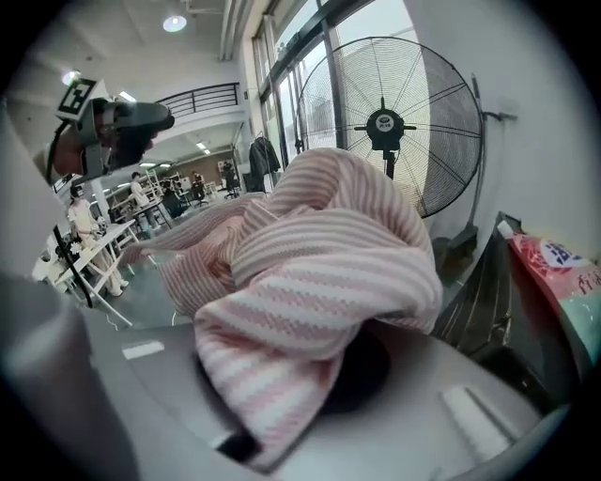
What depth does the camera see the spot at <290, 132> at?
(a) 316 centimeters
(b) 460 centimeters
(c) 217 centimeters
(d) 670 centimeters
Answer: c
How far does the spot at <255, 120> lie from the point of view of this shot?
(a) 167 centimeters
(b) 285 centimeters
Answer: b
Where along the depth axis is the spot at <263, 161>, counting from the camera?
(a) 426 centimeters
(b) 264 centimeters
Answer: b
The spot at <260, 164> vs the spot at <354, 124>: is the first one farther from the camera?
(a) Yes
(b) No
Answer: a
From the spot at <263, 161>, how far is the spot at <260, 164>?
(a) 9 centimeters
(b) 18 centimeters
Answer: a
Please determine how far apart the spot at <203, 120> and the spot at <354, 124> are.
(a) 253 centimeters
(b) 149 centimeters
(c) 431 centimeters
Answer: c
